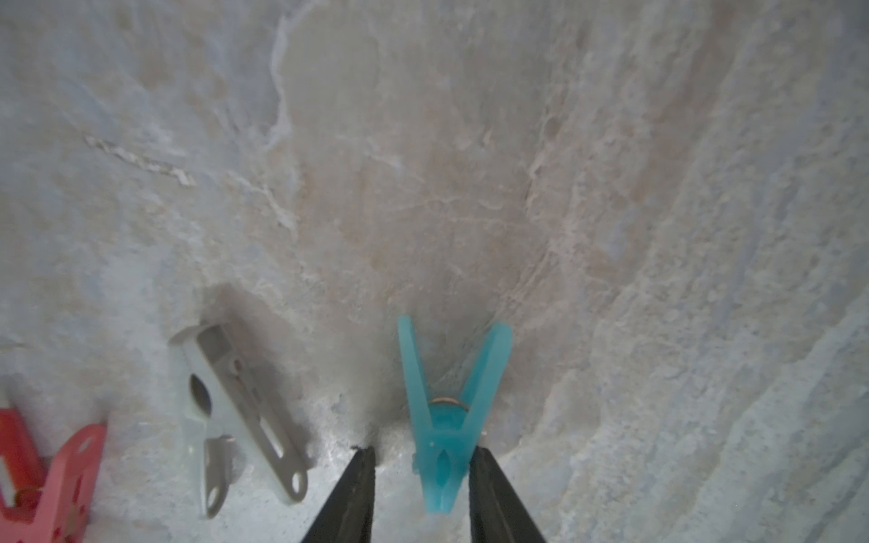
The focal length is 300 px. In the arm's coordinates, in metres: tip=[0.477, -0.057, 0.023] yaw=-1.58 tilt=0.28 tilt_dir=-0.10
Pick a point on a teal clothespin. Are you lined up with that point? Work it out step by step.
Teal clothespin: at (447, 413)
Where the gripper would land: (423, 462)
Offset right in the picture: about 0.007 m
Offset up in the picture: about 0.018 m
Picture right, in the arm's axes = (cos(yaw), sin(yaw)) = (cos(-1.58), sin(-1.58)) = (-0.009, -1.000)
Picture up, in the arm's axes = (-sin(yaw), cos(yaw)) = (1.000, -0.009)
Move = offset right * picture right + offset up * picture up = 0.007 * (-0.009, -1.000) + 0.018 * (1.000, -0.009) = (0.018, -0.007) m
Target = tip + move = (0.477, -0.057) + (0.018, -0.007) = (0.495, -0.064) m
Distance to move = sqrt(0.018^2 + (-0.007)^2) = 0.019 m
Lined up (within 0.02 m)? 0.019 < 0.02, so yes
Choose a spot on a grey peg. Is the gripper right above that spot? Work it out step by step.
Grey peg: at (235, 413)
Where the gripper would land: (423, 462)
Offset right in the picture: about -0.051 m
Offset up in the picture: about 0.021 m
Picture right, in the arm's axes = (cos(yaw), sin(yaw)) = (cos(-1.58), sin(-1.58)) = (-0.009, -1.000)
Picture up, in the arm's axes = (-sin(yaw), cos(yaw)) = (1.000, -0.009)
Move = offset right * picture right + offset up * picture up = -0.051 * (-0.009, -1.000) + 0.021 * (1.000, -0.009) = (0.021, 0.051) m
Target = tip + move = (0.477, -0.057) + (0.021, 0.051) = (0.498, -0.006) m
Distance to move = sqrt(0.021^2 + 0.051^2) = 0.055 m
Lined up (within 0.02 m)? 0.055 >= 0.02, so no
